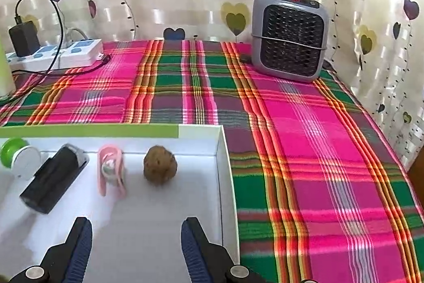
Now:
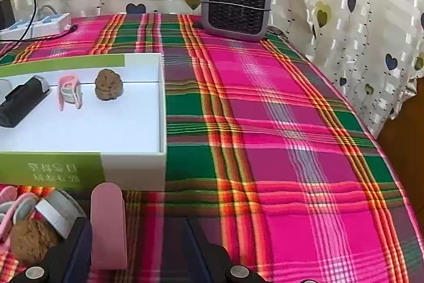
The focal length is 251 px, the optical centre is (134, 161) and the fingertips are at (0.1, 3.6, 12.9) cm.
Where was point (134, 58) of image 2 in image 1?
[189, 129]
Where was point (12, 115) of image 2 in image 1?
[44, 203]
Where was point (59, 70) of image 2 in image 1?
[98, 137]
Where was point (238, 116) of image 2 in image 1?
[303, 208]
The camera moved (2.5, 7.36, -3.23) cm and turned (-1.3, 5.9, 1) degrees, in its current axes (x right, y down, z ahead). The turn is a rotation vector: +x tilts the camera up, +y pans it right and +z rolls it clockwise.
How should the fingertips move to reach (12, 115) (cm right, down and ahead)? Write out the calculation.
Same point in image 1: (44, 203)
Lens distortion: too large to triangulate
Depth by eye ~ 21.5 cm
Right of the camera ~ -11.4 cm
Down from the camera ~ -4.3 cm
Offset = (right, down, depth) - fingertips = (-11.4, -4.3, 21.5) - (0.1, 3.6, 12.9) = (-11.5, -7.9, 8.6) cm
Would the fingertips close on that exact spot? no
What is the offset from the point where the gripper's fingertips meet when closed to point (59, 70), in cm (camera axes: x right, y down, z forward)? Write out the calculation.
Same point in image 1: (98, 137)
Lens distortion: too large to triangulate
Depth by eye ~ 25.4 cm
Right of the camera ~ -8.1 cm
Down from the camera ~ -9.9 cm
Offset = (right, down, depth) - fingertips = (-8.1, -9.9, 25.4) - (0.1, 3.6, 12.9) = (-8.2, -13.5, 12.5) cm
Would the fingertips close on that exact spot? no
